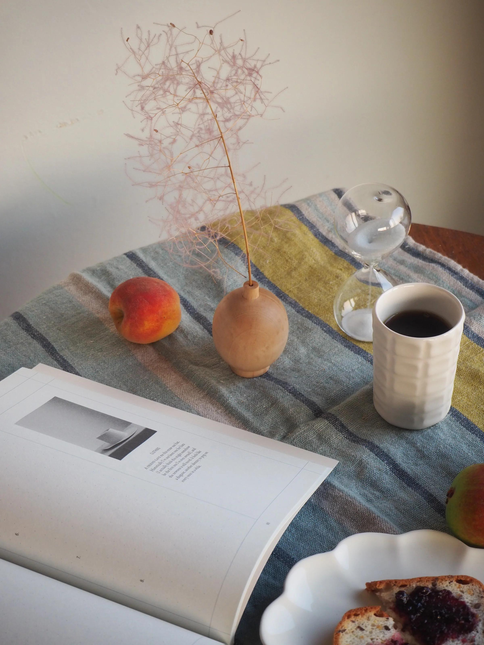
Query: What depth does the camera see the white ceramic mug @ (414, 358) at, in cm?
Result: Roughly 65.7 cm.
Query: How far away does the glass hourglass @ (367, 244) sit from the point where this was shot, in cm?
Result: It's about 78.6 cm away.
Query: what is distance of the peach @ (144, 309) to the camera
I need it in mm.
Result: Close to 789 mm.
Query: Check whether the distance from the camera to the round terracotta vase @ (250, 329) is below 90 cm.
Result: yes
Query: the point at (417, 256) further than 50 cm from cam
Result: yes
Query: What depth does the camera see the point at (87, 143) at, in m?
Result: 1.101 m or so.
